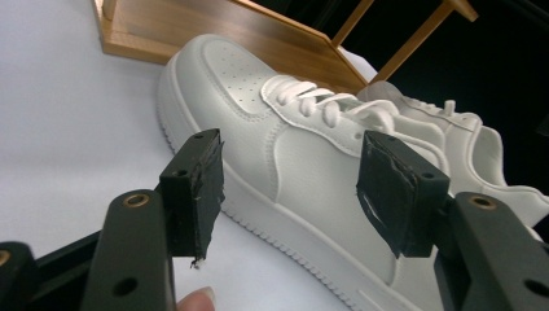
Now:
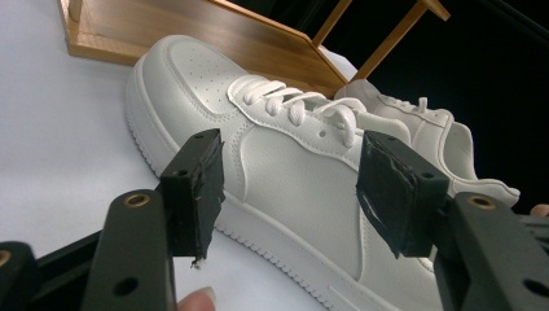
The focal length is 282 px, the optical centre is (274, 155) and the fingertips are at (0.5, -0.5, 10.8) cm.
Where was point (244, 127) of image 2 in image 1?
[277, 127]
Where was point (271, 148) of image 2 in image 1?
[304, 149]
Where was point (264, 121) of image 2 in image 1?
[299, 121]
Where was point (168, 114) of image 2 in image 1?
[202, 113]
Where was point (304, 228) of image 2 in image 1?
[336, 231]
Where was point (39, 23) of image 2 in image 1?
[75, 22]
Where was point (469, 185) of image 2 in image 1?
[500, 192]
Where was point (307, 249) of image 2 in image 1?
[338, 251]
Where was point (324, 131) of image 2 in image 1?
[359, 133]
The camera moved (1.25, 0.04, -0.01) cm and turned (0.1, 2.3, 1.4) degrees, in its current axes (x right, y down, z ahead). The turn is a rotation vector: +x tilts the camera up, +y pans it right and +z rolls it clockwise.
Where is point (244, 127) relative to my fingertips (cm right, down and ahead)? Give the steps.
Same point in image 1: (277, 127)
Lens distortion: small
Without the rotation = (277, 127) rotated by (-0.1, -2.3, -1.4) degrees = (265, 128)
Disparity in x = 265 - 244 = 21 px
Pixels from centre = 265 - 274 = -9 px
Depth = (focal length · move right - pixels from centre · move ahead) / disparity = (282 · 1.25 - (-9) · (-0.01)) / 21 = (352.5 - 0.09) / 21 = 352.41 / 21 = 16.8 cm
Right of the camera = (x - centre x) · depth / focal length = (244 - 274) · 16.8 / 282 = -1.8 cm
Down from the camera = (y - centre y) · depth / focal length = (127 - 155) · 16.8 / 282 = -1.7 cm
From the fingertips = (right, down, depth) - fingertips = (-1.8, -1.7, 16.8) - (0.5, -0.5, 10.8) = (-2.3, -1.2, 6.0) cm
Between the fingers? no
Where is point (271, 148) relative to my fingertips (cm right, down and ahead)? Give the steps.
Same point in image 1: (304, 149)
Lens distortion: small
Without the rotation = (304, 149) rotated by (-0.1, -2.3, -1.4) degrees = (292, 149)
Disparity in x = 292 - 271 = 21 px
Pixels from centre = 292 - 274 = 18 px
Depth = (focal length · move right - pixels from centre · move ahead) / disparity = (282 · 1.25 - 18 · (-0.01)) / 21 = (352.5 - (-0.18)) / 21 = 352.68 / 21 = 16.8 cm
Right of the camera = (x - centre x) · depth / focal length = (271 - 274) · 16.8 / 282 = -0.2 cm
Down from the camera = (y - centre y) · depth / focal length = (148 - 155) · 16.8 / 282 = -0.4 cm
From the fingertips = (right, down, depth) - fingertips = (-0.2, -0.4, 16.8) - (0.5, -0.5, 10.8) = (-0.7, 0.1, 6.0) cm
Between the fingers? no
